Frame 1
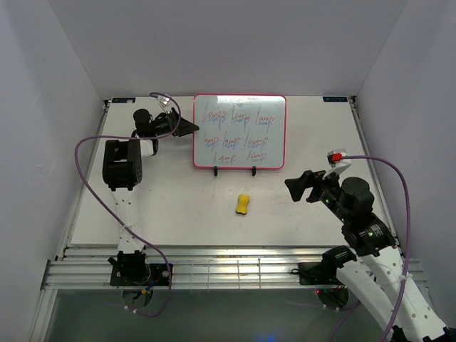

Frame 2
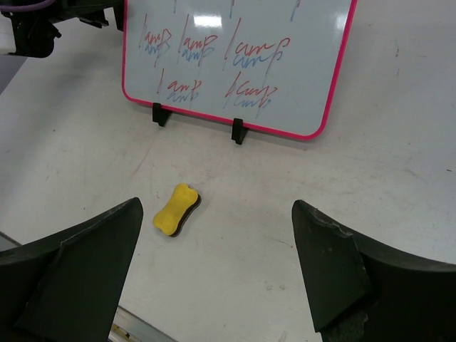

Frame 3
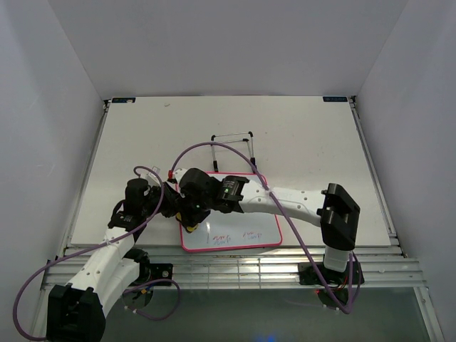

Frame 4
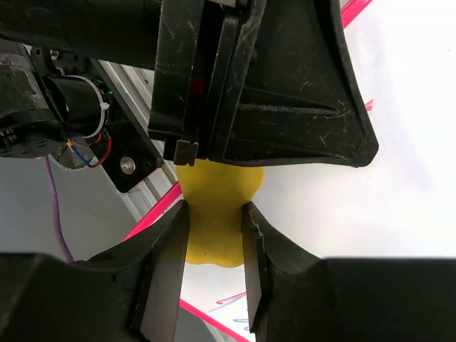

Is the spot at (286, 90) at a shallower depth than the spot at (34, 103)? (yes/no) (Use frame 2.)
yes
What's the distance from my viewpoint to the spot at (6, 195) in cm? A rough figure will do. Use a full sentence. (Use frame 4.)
The spot at (6, 195) appears at a camera distance of 40 cm.
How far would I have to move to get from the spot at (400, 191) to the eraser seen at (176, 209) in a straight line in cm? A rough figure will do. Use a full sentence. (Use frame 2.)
The spot at (400, 191) and the eraser seen at (176, 209) sit about 28 cm from each other.
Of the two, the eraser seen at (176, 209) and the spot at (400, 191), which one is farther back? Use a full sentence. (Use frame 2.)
Looking at the eraser seen at (176, 209) and the spot at (400, 191), the one further back is the eraser seen at (176, 209).
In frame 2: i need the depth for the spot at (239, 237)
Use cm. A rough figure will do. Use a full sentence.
The spot at (239, 237) lies at roughly 36 cm from the camera.
